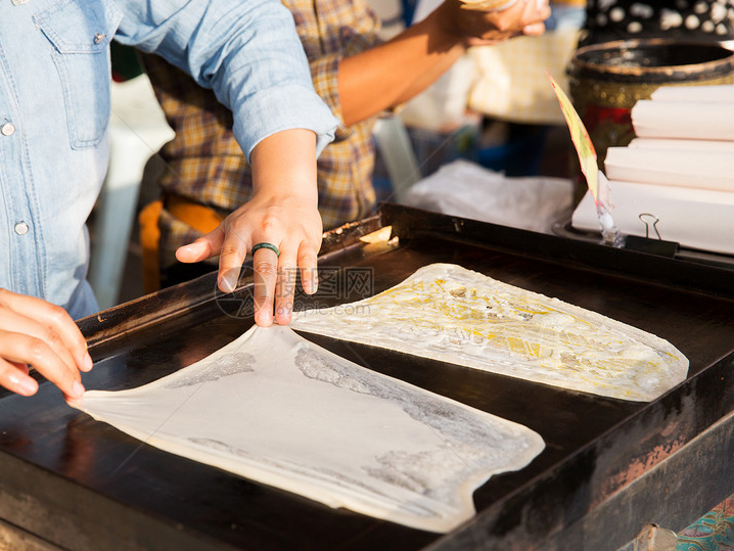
### Give me the range from the camera to the stretched roti dough at (323, 428). Answer in m. Just the number.
1.098

